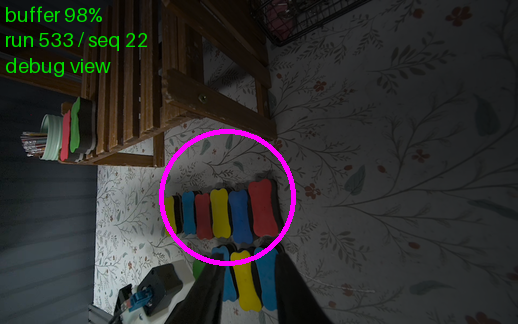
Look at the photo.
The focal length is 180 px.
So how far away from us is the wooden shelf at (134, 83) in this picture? about 20.9 centimetres
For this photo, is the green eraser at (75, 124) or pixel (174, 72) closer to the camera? pixel (174, 72)
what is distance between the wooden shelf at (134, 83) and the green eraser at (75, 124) about 12.4 centimetres
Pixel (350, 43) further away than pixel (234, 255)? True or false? false
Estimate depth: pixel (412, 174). about 18.2 centimetres
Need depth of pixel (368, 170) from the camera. about 20.2 centimetres
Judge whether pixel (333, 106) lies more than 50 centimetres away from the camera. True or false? false
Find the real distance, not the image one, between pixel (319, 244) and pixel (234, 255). about 12.1 centimetres
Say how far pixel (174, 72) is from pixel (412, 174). about 23.6 centimetres
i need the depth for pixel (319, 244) about 22.4 centimetres
